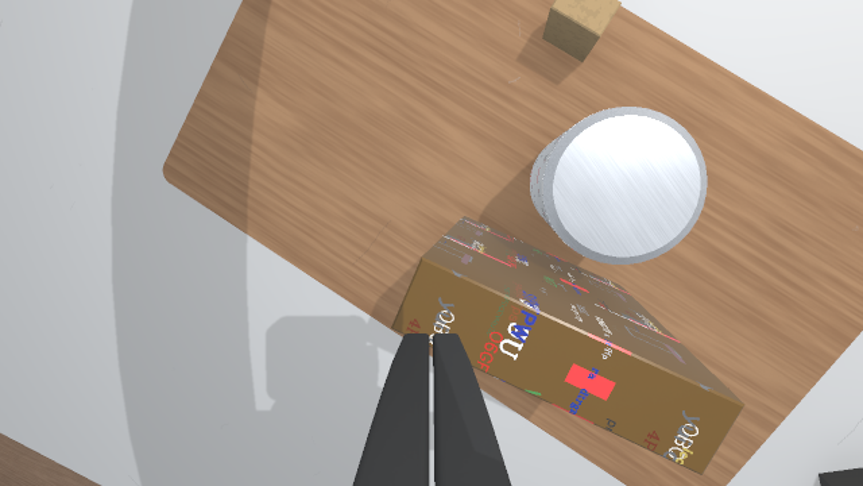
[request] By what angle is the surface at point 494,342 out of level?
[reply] approximately 0°
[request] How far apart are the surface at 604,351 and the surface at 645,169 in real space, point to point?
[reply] approximately 8 cm
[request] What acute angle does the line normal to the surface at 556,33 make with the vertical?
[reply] approximately 90°
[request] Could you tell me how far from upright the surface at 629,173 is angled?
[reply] approximately 90°
